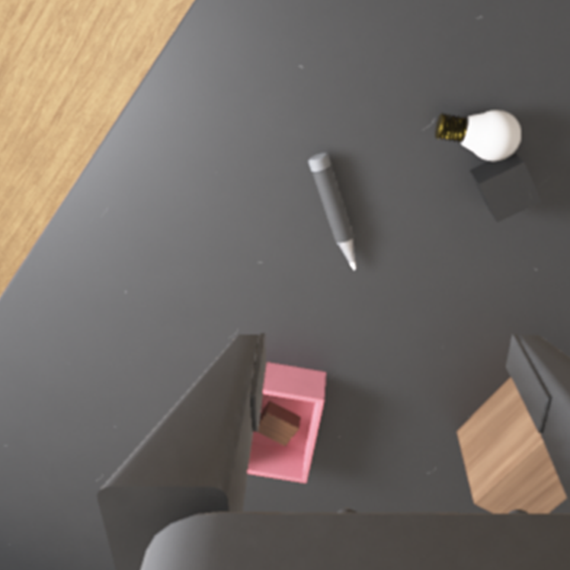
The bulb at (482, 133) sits 19.6 cm from the gripper's fingertips.
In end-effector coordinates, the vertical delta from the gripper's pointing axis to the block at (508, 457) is 20.1 cm down.
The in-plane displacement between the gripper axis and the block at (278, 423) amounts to 5.5 cm left and 22.0 cm down.
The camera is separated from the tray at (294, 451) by 47.2 cm.
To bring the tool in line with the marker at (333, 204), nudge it left.
